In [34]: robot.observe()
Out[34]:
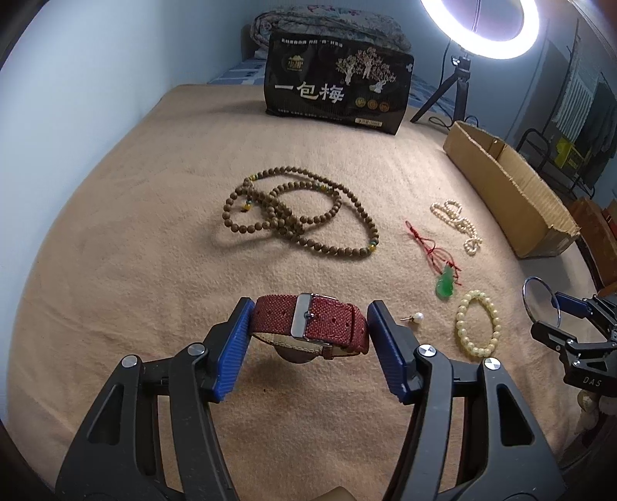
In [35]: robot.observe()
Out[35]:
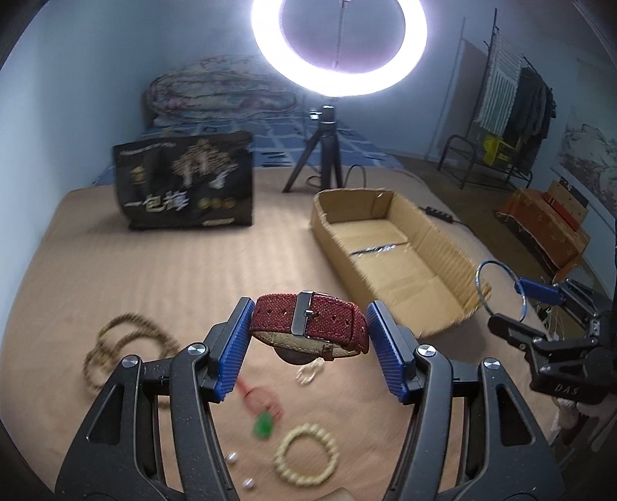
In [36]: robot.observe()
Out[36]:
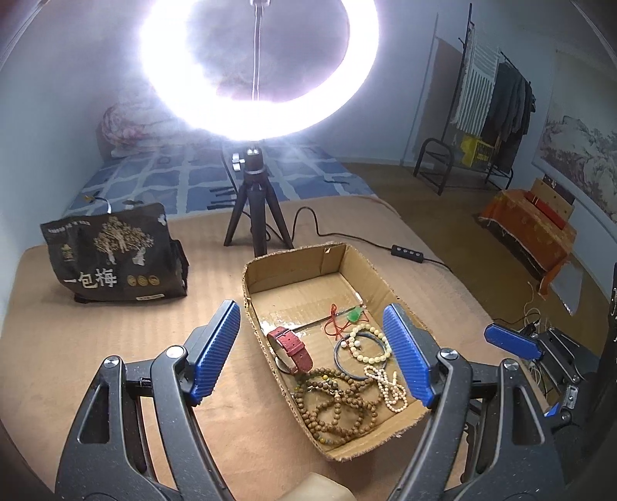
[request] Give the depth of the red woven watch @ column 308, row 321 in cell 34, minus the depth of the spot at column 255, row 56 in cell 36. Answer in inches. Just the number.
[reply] -4.0
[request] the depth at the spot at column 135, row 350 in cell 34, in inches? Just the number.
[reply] 4.8
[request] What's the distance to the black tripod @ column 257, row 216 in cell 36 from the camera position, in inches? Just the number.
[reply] 12.2
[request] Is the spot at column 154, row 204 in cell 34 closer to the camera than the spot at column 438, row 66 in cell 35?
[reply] yes
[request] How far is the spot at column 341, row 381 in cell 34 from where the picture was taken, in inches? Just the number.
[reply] 5.2
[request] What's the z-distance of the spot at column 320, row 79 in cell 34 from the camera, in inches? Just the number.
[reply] 12.2
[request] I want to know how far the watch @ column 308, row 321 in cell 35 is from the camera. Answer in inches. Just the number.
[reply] 3.5
